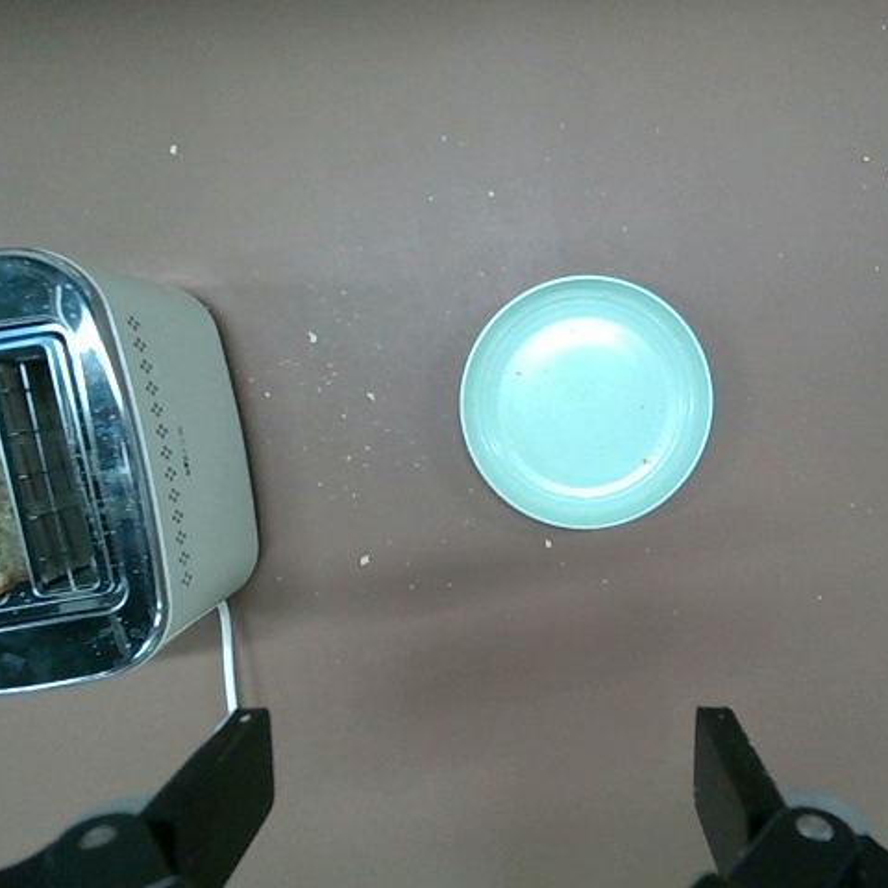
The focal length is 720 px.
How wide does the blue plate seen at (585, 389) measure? 19.8 centimetres or so.
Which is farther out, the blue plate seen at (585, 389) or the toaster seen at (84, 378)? I'd go with the blue plate.
